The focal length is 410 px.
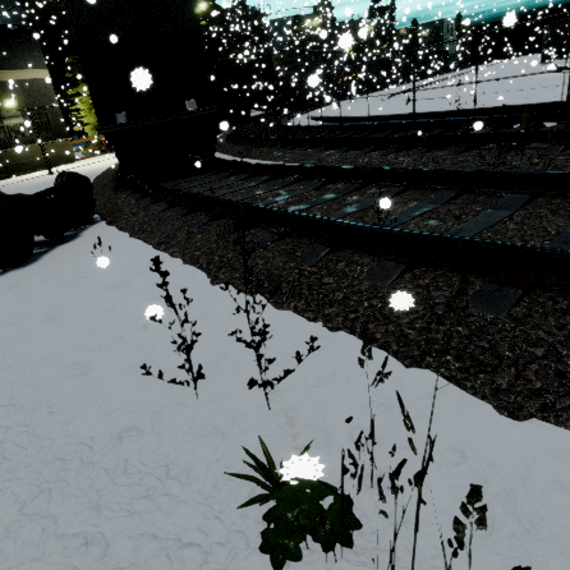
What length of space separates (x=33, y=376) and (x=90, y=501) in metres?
1.44

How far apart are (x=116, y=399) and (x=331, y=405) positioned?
1288mm

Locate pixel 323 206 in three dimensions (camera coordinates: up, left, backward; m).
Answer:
(1.05, -0.50, -5.54)

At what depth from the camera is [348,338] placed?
2.74m

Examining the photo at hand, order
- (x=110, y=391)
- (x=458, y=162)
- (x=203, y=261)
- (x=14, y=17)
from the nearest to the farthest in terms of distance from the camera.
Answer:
(x=110, y=391)
(x=203, y=261)
(x=458, y=162)
(x=14, y=17)

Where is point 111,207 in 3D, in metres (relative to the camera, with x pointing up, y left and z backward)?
(1.61, 3.61, -8.14)

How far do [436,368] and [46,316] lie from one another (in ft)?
11.0

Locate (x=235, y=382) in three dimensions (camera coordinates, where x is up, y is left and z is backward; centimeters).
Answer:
(-58, 30, -244)

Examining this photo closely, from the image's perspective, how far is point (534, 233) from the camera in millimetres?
3717

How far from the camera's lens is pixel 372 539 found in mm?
1537

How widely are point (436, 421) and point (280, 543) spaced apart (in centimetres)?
97

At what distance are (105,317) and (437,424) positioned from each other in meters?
2.75

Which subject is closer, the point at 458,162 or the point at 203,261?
the point at 203,261

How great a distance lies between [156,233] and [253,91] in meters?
34.3

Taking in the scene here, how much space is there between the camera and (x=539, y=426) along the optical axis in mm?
1936

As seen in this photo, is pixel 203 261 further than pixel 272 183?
No

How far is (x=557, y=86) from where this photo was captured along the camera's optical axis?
53.5 ft

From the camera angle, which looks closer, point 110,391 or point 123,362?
point 110,391

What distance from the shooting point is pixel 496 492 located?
65.8 inches

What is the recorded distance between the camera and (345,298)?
10.3 feet

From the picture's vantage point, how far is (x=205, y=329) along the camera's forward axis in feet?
10.1

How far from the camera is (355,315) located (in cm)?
294

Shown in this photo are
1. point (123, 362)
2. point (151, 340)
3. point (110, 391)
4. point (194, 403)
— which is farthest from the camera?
point (151, 340)
